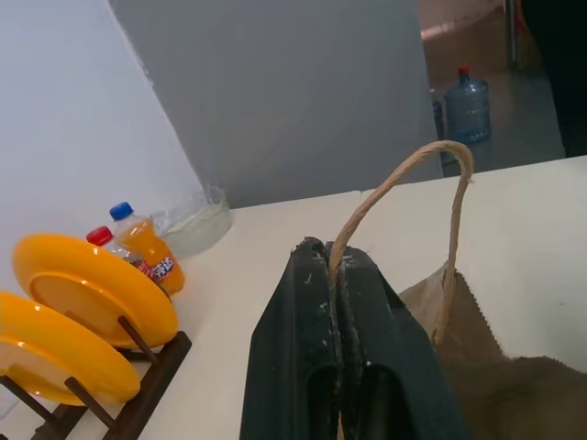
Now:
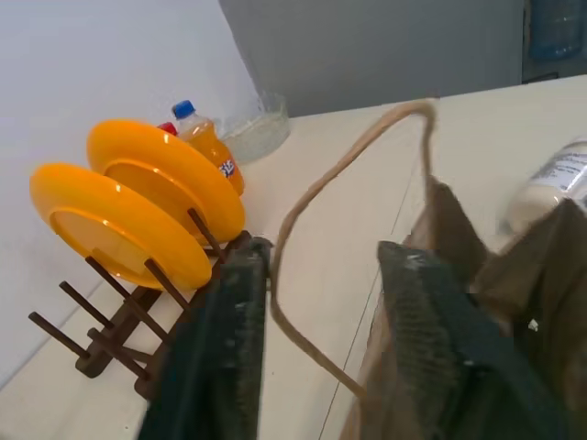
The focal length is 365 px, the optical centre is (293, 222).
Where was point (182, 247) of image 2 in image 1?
[107, 361]
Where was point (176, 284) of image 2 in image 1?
[101, 401]
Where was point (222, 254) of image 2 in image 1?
[156, 359]
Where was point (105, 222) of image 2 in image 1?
[20, 344]
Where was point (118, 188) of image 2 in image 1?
[37, 308]
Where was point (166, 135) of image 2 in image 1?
[95, 247]
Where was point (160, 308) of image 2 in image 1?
[84, 428]
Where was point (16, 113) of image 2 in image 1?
out of view
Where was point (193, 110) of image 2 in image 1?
[131, 211]
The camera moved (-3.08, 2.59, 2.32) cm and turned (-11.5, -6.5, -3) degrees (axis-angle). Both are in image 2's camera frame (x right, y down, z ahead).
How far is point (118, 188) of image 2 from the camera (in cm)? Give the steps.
Same point in image 1: (37, 308)
Lens distortion: small
Corrected for the turn = (37, 308) rotated by (11.5, 6.5, 3) degrees = (97, 219)
Shift in y = 219 − 188 = 31 px
Pixels from centre = 219 − 222 = -3 px
Depth = (focal length × move down − pixels from centre × move ahead) / shift = (365 × 2.59 − (-3) × 2.32) / 31 = (945.35 − (-6.96)) / 31 = 952.31 / 31 = 30.7 cm
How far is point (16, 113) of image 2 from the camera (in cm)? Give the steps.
Same point in image 1: out of view, so can't triangulate
Depth ≈ 45.2 cm
